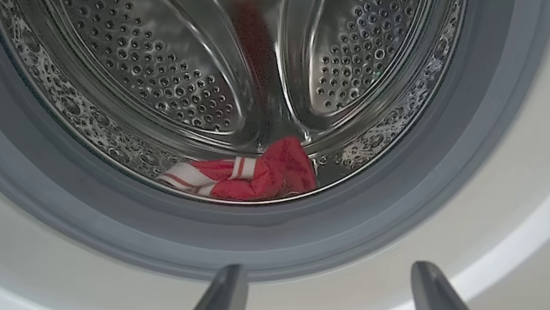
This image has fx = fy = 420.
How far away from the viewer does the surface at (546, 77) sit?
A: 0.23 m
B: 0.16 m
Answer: A: 0.23 m
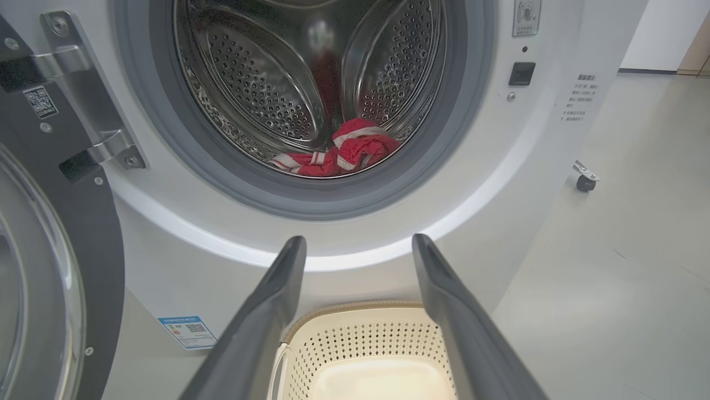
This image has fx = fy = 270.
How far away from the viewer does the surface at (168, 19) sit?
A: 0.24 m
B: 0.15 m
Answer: A: 0.24 m
